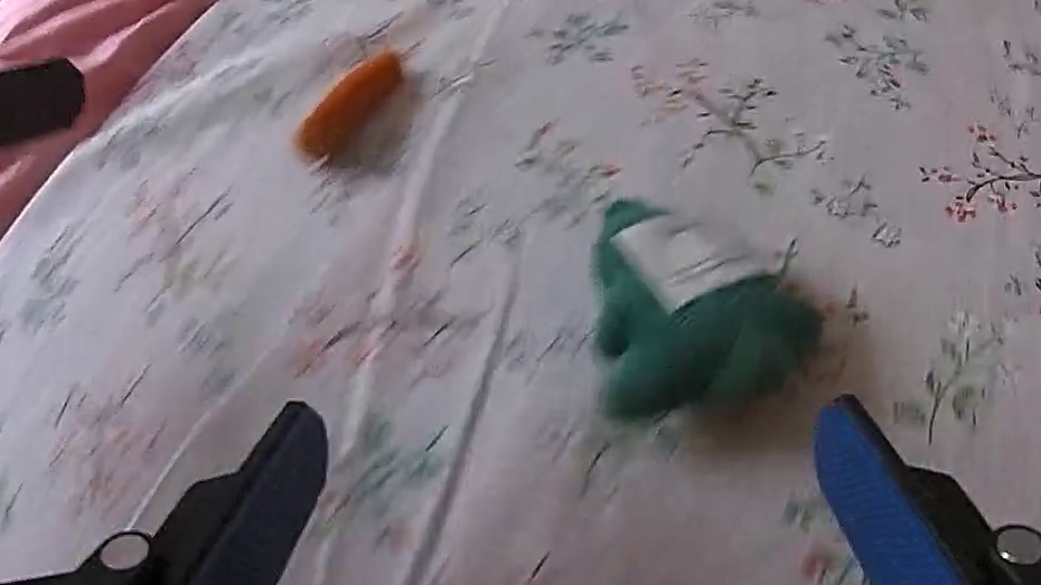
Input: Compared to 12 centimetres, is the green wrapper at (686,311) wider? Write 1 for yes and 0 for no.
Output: 0
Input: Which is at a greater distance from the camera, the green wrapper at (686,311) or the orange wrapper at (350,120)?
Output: the orange wrapper
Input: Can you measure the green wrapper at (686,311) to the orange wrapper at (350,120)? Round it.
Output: ~0.16 metres
